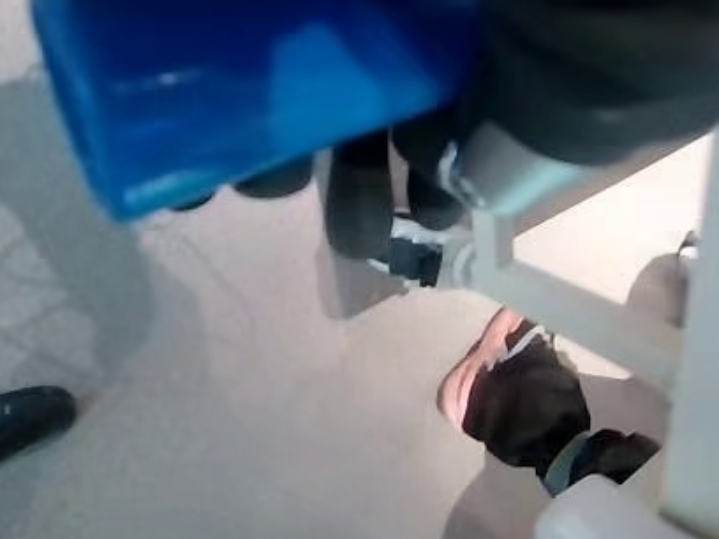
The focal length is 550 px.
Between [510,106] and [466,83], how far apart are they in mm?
23

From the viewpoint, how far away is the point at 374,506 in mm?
888

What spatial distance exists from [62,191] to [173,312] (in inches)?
6.59

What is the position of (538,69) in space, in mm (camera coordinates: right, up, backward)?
(23, 25, -71)

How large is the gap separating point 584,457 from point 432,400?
0.754 ft

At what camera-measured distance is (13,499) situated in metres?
0.562

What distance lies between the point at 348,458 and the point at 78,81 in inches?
31.55

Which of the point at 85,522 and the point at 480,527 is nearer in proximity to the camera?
the point at 85,522

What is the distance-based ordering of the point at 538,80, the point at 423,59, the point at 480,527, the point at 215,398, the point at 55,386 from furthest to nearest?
the point at 480,527 → the point at 215,398 → the point at 55,386 → the point at 423,59 → the point at 538,80

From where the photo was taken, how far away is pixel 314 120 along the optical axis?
93 millimetres

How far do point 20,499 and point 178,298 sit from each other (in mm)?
260

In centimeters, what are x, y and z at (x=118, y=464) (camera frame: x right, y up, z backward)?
(-27.0, -21.8, -61.6)

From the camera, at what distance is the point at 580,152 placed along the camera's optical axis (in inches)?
3.23

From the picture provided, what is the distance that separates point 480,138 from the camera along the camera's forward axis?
0.308 feet

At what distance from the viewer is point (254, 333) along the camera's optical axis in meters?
0.662

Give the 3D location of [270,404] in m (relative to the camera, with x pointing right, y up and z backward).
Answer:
(-0.114, -0.173, -0.707)

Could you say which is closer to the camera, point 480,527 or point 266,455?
point 266,455

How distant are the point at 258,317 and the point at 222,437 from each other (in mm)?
160

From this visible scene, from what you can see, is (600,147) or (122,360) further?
(122,360)

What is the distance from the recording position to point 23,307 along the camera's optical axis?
52.4cm

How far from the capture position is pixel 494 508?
1.108 meters

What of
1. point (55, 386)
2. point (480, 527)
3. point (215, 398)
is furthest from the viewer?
point (480, 527)

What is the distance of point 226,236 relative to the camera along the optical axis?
0.605 meters
